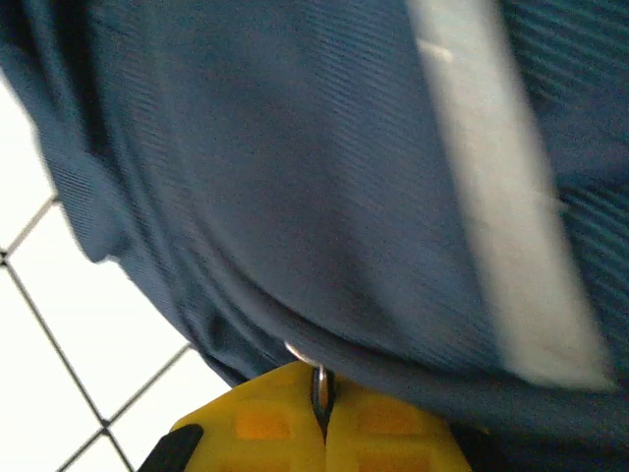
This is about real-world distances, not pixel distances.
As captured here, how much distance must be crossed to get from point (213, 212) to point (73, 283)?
139 mm

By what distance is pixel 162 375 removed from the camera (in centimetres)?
16.0

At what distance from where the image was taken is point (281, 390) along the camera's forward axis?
0.245 ft

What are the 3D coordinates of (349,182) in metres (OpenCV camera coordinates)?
(0.006, -0.010, 0.066)

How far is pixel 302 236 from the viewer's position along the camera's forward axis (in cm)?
6.9

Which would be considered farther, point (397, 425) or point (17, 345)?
point (17, 345)

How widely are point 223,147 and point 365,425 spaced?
5.6 cm

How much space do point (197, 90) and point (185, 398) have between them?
0.13 m

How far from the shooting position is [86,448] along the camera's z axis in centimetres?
17.0

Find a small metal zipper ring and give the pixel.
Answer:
(316,382)

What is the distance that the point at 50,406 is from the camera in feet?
0.58

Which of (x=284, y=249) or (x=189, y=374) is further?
(x=189, y=374)

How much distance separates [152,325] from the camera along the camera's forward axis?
0.534ft

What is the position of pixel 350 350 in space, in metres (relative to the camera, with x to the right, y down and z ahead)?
(0.006, 0.018, 0.064)

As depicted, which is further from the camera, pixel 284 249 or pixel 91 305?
pixel 91 305

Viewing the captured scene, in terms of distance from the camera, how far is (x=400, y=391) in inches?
2.42

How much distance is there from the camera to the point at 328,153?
6.8cm

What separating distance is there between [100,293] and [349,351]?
14.8 cm
